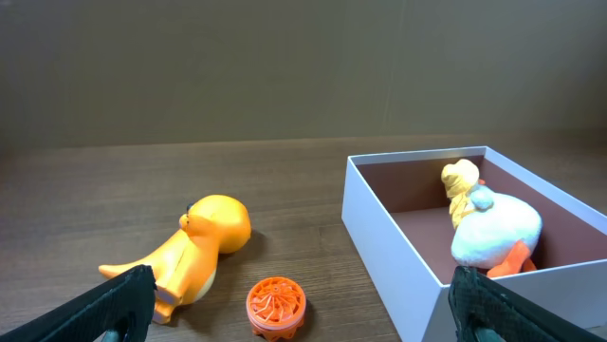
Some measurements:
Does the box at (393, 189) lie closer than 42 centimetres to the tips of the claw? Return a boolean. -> true
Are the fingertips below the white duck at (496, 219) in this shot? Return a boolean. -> true
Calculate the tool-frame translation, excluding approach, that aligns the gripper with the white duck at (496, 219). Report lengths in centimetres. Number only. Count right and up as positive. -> [19.3, -10.6]
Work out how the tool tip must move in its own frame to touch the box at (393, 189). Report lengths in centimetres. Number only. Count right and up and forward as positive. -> [11.4, -12.3, 27.6]
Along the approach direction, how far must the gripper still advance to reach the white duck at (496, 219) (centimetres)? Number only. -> 18.4
